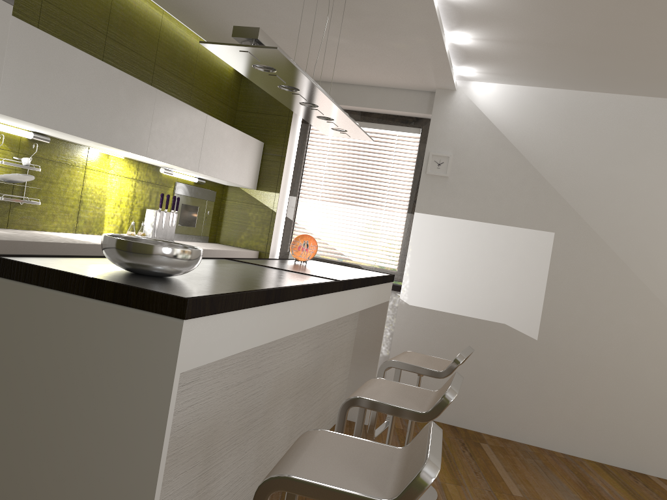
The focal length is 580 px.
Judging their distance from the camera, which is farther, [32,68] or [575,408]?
[575,408]

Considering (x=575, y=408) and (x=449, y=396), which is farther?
(x=575, y=408)

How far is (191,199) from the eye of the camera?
4.83 meters

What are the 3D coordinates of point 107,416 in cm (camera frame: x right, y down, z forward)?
(-59, 43, 150)

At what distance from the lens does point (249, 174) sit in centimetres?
507

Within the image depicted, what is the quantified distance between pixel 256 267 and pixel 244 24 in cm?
199

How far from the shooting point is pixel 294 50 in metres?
4.35

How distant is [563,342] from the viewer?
4.42 m

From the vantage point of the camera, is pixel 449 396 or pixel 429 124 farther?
pixel 429 124

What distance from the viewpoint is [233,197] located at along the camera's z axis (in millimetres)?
5329

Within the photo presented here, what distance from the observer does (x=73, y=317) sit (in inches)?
60.5

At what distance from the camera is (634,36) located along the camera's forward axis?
3.29 meters

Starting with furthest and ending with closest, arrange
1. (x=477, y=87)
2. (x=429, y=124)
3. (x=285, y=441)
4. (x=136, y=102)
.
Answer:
(x=429, y=124), (x=477, y=87), (x=136, y=102), (x=285, y=441)

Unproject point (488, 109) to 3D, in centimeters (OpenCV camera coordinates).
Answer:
(123, -112, 461)

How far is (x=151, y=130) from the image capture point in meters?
3.62

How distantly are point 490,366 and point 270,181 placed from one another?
8.08 ft

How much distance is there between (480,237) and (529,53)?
4.71 ft

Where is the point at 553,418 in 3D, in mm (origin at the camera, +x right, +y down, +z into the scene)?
(1684, 1290, 4424)

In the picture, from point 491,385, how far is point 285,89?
2977 millimetres

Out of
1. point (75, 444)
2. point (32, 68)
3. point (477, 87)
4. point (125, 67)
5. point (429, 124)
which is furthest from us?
point (429, 124)

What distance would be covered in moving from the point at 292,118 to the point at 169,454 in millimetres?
3768

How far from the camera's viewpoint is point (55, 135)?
10.3 feet

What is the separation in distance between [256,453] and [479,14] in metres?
2.70
